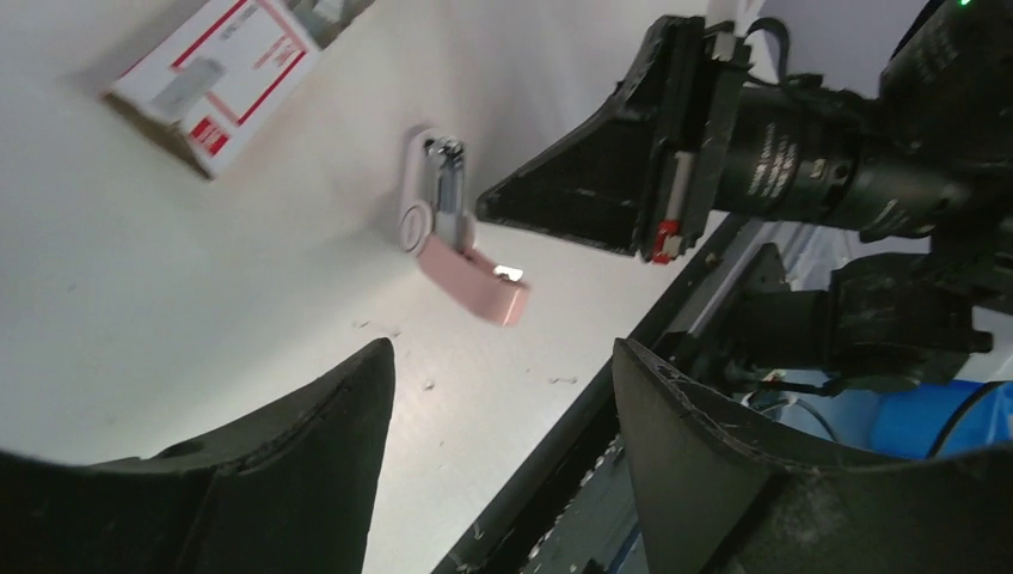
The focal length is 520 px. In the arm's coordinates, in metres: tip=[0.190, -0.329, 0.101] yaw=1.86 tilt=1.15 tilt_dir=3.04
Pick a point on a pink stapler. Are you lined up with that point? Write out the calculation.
Pink stapler: pixel (479, 284)
Where the gripper would land if lowered vertically: (362, 353)
Gap right in the image ≈ 0.021 m
Gap up in the image ≈ 0.026 m
Image right, in the arm's axes = (cos(yaw), sin(yaw)) = (cos(1.86), sin(1.86)) = (-0.285, 0.958)
Image up, in the arm's axes = (-sin(yaw), cos(yaw)) = (-0.958, -0.285)
Move = gap right * image right + gap up * image up = 0.021 * (-0.285, 0.958) + 0.026 * (-0.958, -0.285) = (-0.031, 0.013) m
Target = tip + move = (0.190, -0.329) + (-0.031, 0.013) = (0.159, -0.316) m
Distance to move = sqrt((-0.031)^2 + 0.013^2) = 0.034 m
Lined up (within 0.02 m)? 0.034 >= 0.02, so no
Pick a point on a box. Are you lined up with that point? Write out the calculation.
Box: pixel (202, 92)
Where the gripper would land if lowered vertically: (362, 353)
Gap right in the image ≈ -0.069 m
Gap up in the image ≈ 0.085 m
Image right, in the arm's axes = (cos(yaw), sin(yaw)) = (cos(1.86), sin(1.86)) = (-0.285, 0.958)
Image up, in the arm's axes = (-sin(yaw), cos(yaw)) = (-0.958, -0.285)
Move = gap right * image right + gap up * image up = -0.069 * (-0.285, 0.958) + 0.085 * (-0.958, -0.285) = (-0.062, -0.090) m
Target = tip + move = (0.190, -0.329) + (-0.062, -0.090) = (0.128, -0.419) m
Distance to move = sqrt((-0.062)^2 + (-0.090)^2) = 0.109 m
Lined up (within 0.02 m)? 0.109 >= 0.02, so no
